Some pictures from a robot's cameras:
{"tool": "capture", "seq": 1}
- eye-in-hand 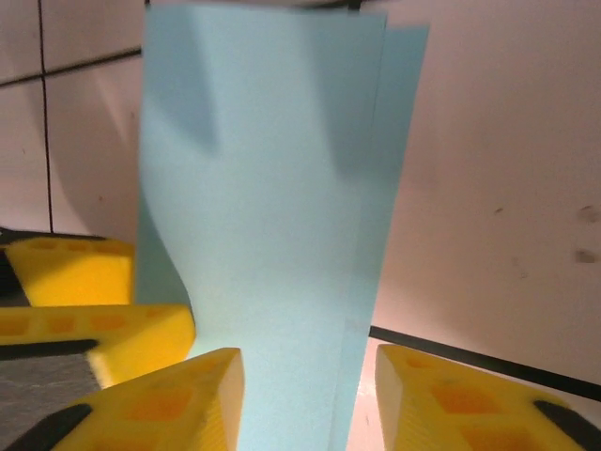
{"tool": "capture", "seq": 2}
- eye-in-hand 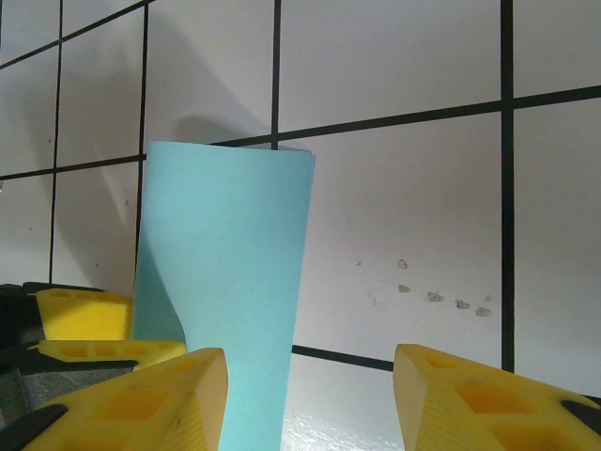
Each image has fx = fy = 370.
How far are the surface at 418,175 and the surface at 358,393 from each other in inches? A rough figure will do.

4

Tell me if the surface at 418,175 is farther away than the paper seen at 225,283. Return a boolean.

false

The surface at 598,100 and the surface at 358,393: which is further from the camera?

surface at 358,393

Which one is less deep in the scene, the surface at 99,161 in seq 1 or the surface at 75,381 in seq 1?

surface at 75,381 in seq 1

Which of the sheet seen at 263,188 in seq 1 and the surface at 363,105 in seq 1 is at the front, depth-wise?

surface at 363,105 in seq 1

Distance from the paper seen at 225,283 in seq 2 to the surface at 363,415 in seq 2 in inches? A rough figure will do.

3

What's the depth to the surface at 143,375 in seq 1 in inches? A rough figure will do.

3

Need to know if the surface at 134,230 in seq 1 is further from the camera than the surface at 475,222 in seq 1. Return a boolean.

true

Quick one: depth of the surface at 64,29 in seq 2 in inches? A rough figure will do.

11

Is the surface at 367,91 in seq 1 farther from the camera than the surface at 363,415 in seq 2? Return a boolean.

false

